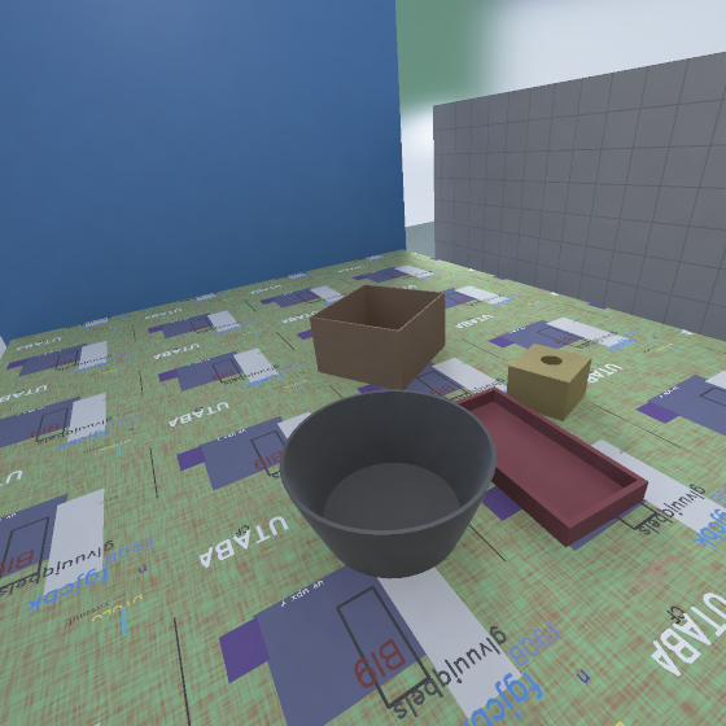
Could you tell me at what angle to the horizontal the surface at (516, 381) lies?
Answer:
90 deg
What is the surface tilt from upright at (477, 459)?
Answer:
16 deg
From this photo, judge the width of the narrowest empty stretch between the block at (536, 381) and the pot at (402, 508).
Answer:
12.8 centimeters
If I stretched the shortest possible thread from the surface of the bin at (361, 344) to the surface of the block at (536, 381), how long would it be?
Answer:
11.9 centimeters
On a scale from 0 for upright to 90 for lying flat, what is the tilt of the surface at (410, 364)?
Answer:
0 deg
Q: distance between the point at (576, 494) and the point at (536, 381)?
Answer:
13.2 centimeters
